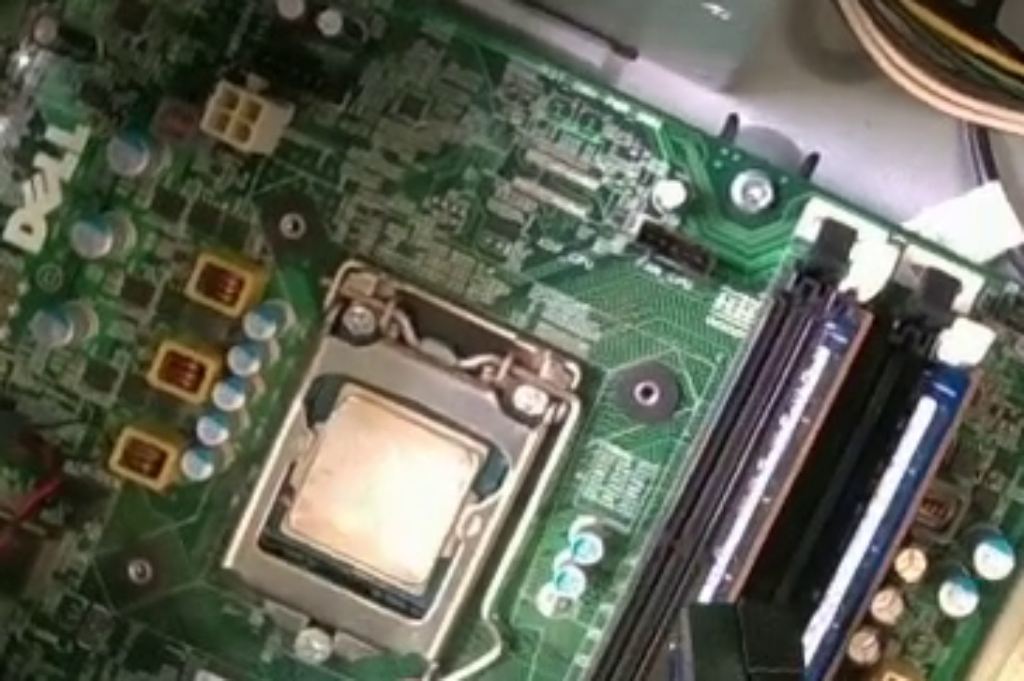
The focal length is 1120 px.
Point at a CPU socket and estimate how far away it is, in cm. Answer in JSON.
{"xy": [431, 420], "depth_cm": 21.2}
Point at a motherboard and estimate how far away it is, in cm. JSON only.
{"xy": [324, 384], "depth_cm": 21.2}
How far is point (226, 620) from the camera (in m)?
0.219
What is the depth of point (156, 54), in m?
0.210
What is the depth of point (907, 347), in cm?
20.0
